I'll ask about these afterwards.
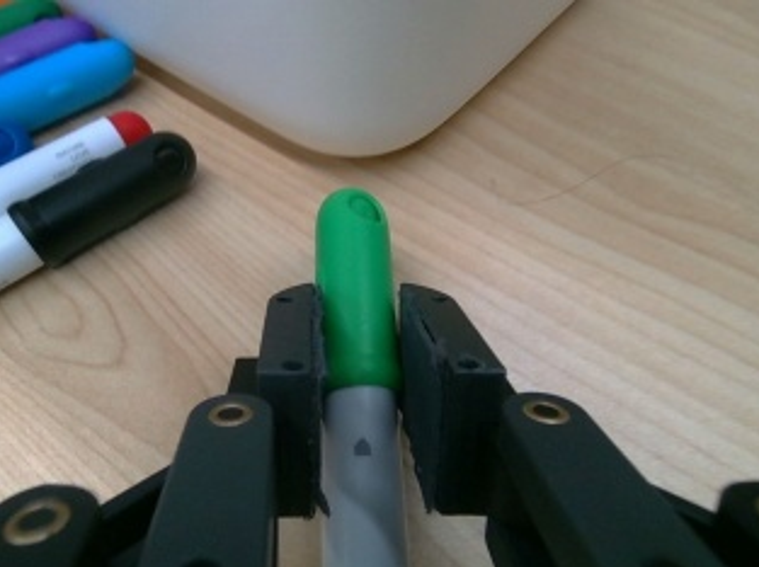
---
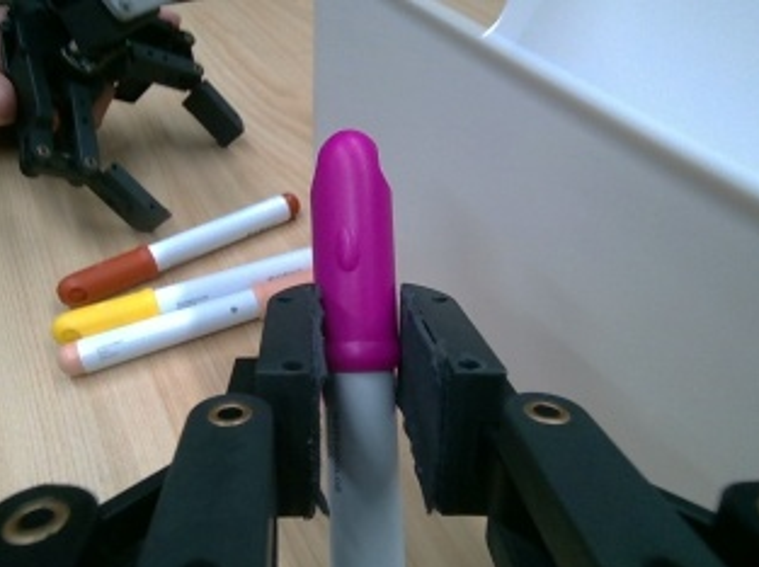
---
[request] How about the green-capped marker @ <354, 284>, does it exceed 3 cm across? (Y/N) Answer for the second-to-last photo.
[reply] N.
